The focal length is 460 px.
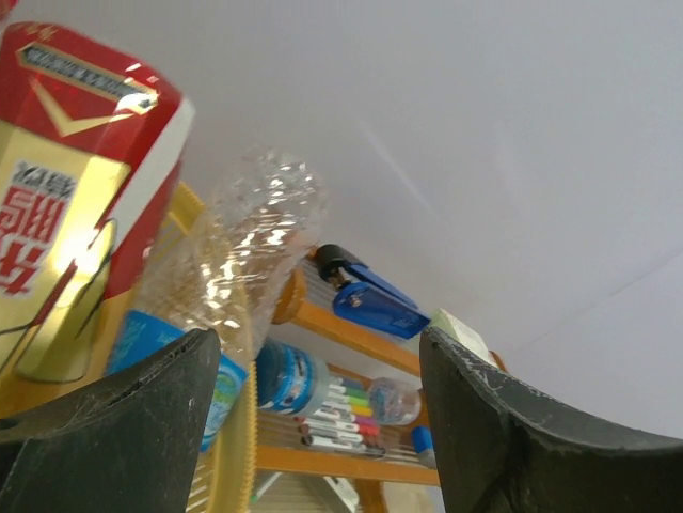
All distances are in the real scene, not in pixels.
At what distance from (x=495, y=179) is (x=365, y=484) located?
20.71 inches

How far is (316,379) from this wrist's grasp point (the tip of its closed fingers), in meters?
0.306

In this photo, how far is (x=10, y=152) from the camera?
12.2cm

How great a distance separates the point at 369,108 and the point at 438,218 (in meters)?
0.177

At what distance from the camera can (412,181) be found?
0.454 m

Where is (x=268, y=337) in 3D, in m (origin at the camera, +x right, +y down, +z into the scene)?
(-0.069, 0.077, 0.437)

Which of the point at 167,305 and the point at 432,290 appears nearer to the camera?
the point at 167,305

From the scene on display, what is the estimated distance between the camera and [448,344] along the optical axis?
120 mm

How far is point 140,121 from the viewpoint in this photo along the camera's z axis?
0.457 feet

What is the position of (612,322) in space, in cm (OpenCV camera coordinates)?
(51.1, 12.4, 86.0)

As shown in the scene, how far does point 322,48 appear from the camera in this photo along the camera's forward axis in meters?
0.329

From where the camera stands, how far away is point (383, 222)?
1.603 ft

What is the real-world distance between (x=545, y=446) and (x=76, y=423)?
7.1cm

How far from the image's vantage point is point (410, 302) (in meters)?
0.466

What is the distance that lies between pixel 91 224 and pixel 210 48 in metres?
0.216

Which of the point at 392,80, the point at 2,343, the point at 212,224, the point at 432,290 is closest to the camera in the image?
the point at 2,343

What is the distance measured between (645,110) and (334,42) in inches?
13.94

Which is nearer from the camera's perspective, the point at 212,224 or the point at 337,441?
the point at 212,224

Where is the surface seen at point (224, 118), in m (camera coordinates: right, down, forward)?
(-0.087, -0.103, 0.345)

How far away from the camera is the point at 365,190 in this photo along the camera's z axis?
17.54 inches

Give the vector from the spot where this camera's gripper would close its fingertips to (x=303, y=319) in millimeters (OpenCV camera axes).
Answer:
(-19, 18, 173)

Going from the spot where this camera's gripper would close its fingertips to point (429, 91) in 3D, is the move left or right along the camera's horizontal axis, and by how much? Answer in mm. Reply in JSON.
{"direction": "right", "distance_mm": 81}

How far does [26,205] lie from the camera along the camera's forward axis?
0.122 metres

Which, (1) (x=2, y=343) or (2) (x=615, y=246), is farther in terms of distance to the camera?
(2) (x=615, y=246)

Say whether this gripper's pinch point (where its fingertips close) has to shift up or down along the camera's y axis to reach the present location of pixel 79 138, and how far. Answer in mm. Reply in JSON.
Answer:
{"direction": "up", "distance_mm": 59}

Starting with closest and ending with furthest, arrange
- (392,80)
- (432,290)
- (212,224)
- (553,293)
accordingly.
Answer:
1. (212,224)
2. (392,80)
3. (432,290)
4. (553,293)

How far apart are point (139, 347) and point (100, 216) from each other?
0.061 m
